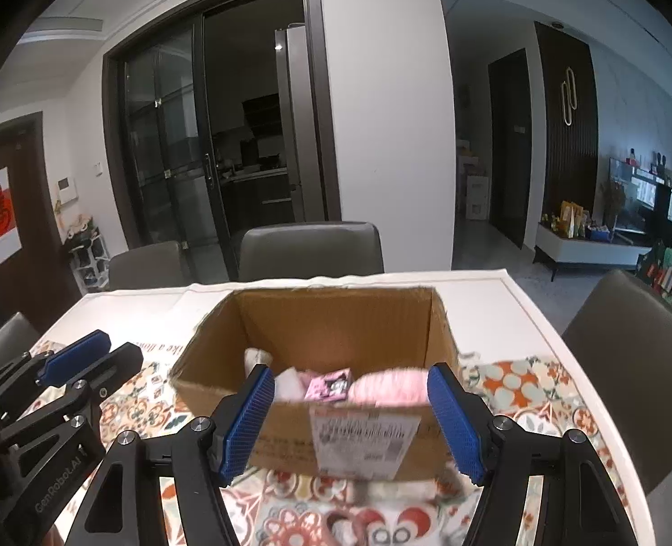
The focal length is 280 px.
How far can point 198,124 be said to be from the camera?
1.308 m

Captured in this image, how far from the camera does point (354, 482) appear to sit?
22.7 cm

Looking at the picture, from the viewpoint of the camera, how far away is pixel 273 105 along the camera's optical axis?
2.953 meters

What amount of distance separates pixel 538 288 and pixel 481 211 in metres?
1.663

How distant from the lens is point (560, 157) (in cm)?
163.6

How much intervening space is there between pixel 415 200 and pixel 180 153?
1.412 m

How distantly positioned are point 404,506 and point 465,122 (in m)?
3.978

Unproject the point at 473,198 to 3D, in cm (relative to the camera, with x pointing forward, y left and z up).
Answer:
(305.5, -167.2, 94.4)

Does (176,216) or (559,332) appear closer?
(559,332)

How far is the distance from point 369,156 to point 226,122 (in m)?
2.824

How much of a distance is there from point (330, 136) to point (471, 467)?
1.376 m

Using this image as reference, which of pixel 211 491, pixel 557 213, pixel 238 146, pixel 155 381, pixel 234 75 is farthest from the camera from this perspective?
pixel 238 146

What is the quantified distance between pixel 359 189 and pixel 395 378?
4.070 ft

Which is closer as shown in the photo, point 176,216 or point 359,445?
point 359,445

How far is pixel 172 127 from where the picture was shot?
1337 millimetres

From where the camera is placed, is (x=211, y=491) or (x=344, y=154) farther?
(x=344, y=154)

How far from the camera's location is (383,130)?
1181mm

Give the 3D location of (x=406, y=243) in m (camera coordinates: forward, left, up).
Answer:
(1.429, -0.371, 0.156)

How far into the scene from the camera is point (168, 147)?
1.398m

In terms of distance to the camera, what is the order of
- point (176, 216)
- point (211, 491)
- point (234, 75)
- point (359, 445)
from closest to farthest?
point (211, 491) → point (359, 445) → point (176, 216) → point (234, 75)

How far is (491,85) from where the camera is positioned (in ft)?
7.694

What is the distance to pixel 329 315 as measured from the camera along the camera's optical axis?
30.3 centimetres

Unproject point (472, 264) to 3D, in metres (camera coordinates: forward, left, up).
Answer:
(2.162, -1.155, 0.089)
